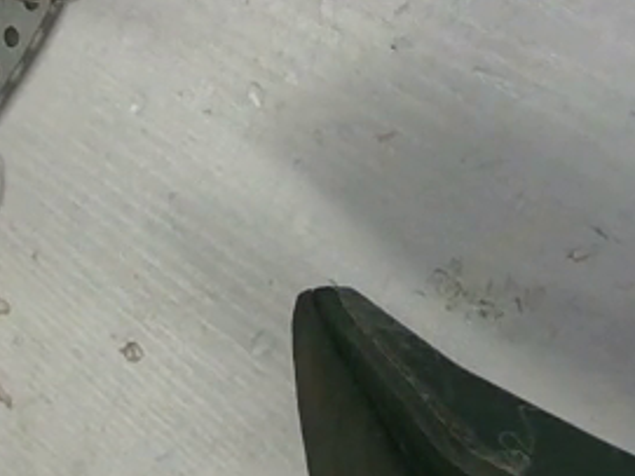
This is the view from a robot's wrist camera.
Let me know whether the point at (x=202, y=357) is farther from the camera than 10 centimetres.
Yep.
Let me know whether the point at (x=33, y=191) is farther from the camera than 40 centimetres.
Nope.
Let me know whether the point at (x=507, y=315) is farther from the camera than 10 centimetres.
Yep.
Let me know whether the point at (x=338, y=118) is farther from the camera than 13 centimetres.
Yep.
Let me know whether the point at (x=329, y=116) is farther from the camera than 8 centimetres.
Yep.
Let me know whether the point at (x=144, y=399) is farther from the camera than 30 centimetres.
Nope.
